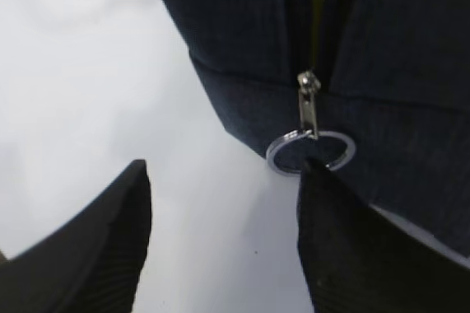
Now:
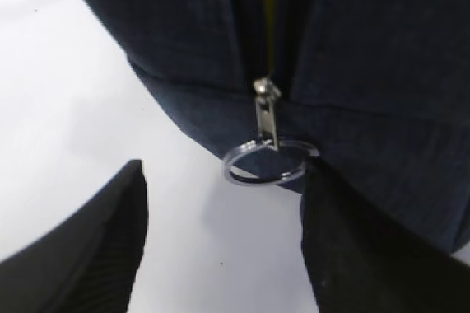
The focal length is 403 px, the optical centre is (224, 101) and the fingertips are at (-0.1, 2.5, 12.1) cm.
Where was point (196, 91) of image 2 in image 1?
[246, 83]
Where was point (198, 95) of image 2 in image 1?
[248, 87]
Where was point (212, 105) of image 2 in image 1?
[260, 96]
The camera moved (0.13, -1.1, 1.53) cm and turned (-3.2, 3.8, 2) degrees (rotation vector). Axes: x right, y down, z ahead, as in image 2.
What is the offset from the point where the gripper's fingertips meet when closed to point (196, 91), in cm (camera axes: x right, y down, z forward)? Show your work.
In image 1: (246, 83)
Lens distortion: small
With the camera's turn undone = (246, 83) rotated by (3.2, -3.8, -2) degrees = (218, 60)
Disparity in y = 60 - 91 = -31 px
Pixels from centre = 60 - 101 = -41 px
Depth = (focal length * move down - pixels from centre * move ahead) / disparity = (403 * (-1.1) - (-41) * 1.53) / (-31) = (-443.3 - (-62.73)) / (-31) = -380.57 / (-31) = 12.3 cm
Right of the camera = (x - centre x) * depth / focal length = (196 - 224) * 12.3 / 403 = -0.9 cm
Down from the camera = (y - centre y) * depth / focal length = (91 - 101) * 12.3 / 403 = -0.3 cm
Offset = (right, down, depth) - fingertips = (-0.9, -0.3, 12.3) - (-0.1, 2.5, 12.1) = (-0.8, -2.8, 0.2) cm
Between the fingers? no
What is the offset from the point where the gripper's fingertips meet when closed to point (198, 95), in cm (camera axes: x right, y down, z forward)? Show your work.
In image 1: (248, 87)
Lens distortion: small
With the camera's turn undone = (248, 87) rotated by (3.2, -3.8, -2) degrees = (220, 64)
Disparity in y = 64 - 95 = -31 px
Pixels from centre = 64 - 101 = -37 px
Depth = (focal length * move down - pixels from centre * move ahead) / disparity = (403 * (-1.1) - (-37) * 1.53) / (-31) = (-443.3 - (-56.61)) / (-31) = -386.69 / (-31) = 12.5 cm
Right of the camera = (x - centre x) * depth / focal length = (198 - 224) * 12.5 / 403 = -0.8 cm
Down from the camera = (y - centre y) * depth / focal length = (95 - 101) * 12.5 / 403 = -0.2 cm
Offset = (right, down, depth) - fingertips = (-0.8, -0.2, 12.5) - (-0.1, 2.5, 12.1) = (-0.7, -2.7, 0.4) cm
Between the fingers? no
